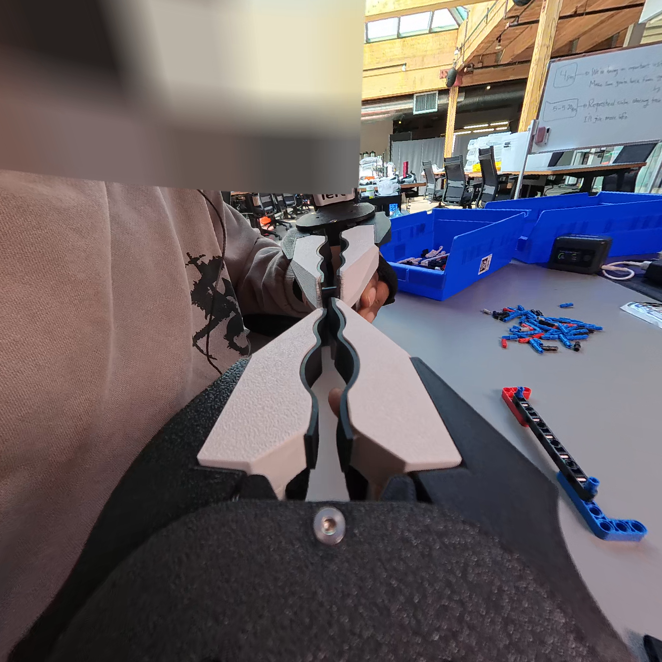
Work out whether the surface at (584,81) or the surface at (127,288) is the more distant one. The surface at (584,81) sits farther back.
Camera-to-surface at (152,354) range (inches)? It's about 8.3 in away.
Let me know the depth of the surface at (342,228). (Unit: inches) The depth is 9.2 in.
